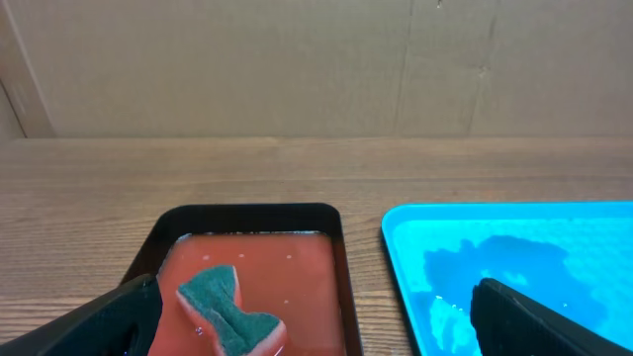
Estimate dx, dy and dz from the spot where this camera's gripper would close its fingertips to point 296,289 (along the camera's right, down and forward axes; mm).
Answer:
(-19, 68, 201)

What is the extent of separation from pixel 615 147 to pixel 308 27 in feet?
1.944

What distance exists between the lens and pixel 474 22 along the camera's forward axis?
1.747 feet

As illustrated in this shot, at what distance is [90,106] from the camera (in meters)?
0.595

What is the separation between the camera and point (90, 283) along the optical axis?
0.998 ft

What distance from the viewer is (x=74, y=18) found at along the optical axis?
52.2 centimetres

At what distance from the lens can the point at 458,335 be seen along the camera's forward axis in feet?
0.839

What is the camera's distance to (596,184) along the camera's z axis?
46.8 cm

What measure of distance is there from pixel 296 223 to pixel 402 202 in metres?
0.153

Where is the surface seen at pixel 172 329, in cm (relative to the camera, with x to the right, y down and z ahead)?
(-11.8, 12.2, 25.8)

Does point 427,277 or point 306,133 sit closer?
point 427,277

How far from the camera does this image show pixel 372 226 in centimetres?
38.2

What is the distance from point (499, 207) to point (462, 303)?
6.47 inches

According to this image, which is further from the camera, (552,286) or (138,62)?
(138,62)

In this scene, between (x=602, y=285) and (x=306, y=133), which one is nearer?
(x=602, y=285)

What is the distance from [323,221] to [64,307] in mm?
251

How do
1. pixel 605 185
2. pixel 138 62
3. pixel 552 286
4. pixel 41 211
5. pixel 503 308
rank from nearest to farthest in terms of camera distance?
1. pixel 503 308
2. pixel 552 286
3. pixel 41 211
4. pixel 605 185
5. pixel 138 62

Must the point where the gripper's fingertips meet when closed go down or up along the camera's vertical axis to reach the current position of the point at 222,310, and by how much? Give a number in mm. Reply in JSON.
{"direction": "down", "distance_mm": 67}

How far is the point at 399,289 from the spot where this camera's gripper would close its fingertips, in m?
0.230

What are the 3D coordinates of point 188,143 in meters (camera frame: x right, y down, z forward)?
(-0.238, -0.064, 0.590)

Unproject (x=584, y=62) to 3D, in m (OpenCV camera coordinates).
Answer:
(0.472, -0.206, 0.563)

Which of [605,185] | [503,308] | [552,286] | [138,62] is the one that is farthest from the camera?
[138,62]

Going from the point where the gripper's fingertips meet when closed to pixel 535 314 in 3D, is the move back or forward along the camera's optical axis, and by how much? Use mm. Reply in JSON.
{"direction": "back", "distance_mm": 25}

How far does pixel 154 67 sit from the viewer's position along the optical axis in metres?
0.562

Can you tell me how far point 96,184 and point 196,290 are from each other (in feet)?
1.032

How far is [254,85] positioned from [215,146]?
13.1cm

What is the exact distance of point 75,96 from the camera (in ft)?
1.920
